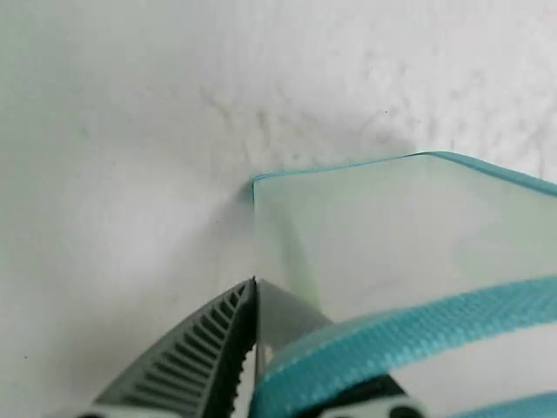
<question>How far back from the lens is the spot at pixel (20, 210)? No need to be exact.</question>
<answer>268 millimetres</answer>
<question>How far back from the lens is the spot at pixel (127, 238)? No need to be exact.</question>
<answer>267 millimetres</answer>
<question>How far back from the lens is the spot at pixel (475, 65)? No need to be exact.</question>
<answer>256 millimetres</answer>
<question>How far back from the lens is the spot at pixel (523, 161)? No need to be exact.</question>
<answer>259 millimetres</answer>
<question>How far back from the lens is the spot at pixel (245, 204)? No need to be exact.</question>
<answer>264 millimetres</answer>
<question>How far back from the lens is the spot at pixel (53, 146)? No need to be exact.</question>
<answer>265 millimetres</answer>
